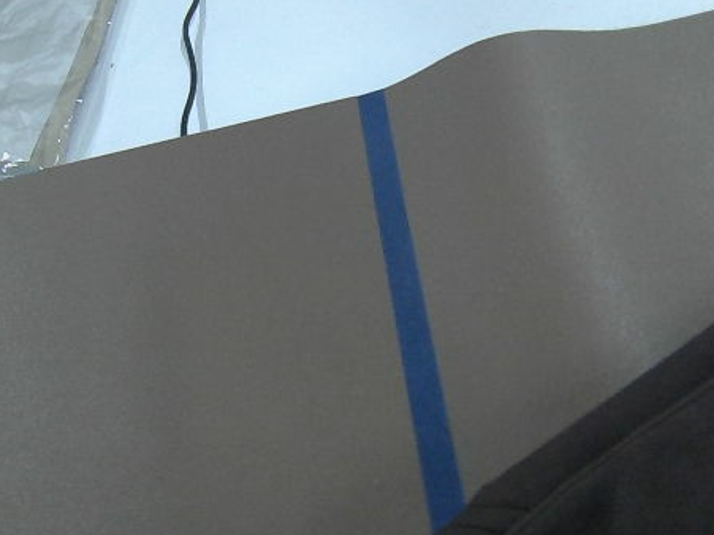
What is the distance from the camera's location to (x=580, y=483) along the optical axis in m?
0.185

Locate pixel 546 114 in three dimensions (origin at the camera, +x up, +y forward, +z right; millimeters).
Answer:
(51, 252, 64)

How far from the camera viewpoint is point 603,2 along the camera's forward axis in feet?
1.364

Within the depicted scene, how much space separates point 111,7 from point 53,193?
26.3cm

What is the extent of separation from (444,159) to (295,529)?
0.129 metres

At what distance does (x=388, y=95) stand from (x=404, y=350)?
4.04 inches

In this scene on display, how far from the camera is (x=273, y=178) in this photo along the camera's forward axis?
0.264 m

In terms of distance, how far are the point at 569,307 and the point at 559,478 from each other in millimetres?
52

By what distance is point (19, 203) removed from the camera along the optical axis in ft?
0.938

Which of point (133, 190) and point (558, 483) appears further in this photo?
point (133, 190)

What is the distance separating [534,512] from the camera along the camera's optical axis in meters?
0.182

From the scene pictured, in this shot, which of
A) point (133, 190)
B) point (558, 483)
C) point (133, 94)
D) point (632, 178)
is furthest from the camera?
point (133, 94)

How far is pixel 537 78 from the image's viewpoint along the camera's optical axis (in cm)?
26.0

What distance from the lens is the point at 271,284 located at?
0.792 ft

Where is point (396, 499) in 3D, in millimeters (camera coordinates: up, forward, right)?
(-63, 197, 11)

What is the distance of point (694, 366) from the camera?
0.198 meters

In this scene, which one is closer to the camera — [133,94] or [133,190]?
[133,190]

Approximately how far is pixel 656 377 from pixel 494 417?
0.043 m

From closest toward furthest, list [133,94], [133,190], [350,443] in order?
1. [350,443]
2. [133,190]
3. [133,94]

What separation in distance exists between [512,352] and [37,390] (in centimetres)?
15.4

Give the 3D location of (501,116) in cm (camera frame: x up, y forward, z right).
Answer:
(5.2, 25.5, 4.9)

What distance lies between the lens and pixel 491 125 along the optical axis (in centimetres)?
25.4

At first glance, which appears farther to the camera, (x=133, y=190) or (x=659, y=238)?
(x=133, y=190)
